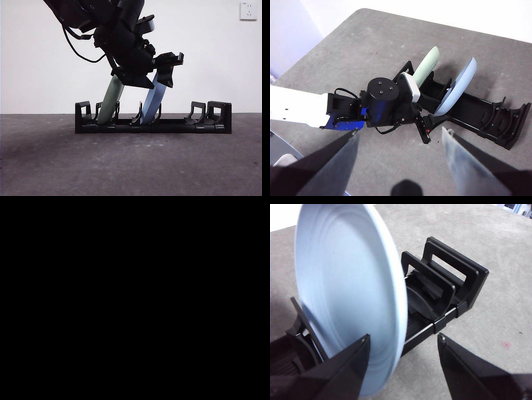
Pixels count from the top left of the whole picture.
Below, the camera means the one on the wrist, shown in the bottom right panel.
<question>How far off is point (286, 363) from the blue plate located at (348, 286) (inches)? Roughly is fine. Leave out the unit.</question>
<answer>6</answer>
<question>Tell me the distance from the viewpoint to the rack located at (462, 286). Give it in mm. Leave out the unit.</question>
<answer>282</answer>
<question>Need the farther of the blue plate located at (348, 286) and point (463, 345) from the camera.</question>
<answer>point (463, 345)</answer>
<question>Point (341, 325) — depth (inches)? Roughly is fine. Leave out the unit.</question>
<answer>7</answer>
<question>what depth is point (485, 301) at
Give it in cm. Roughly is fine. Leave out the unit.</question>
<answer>32</answer>
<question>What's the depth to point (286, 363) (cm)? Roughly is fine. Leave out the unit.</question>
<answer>23</answer>
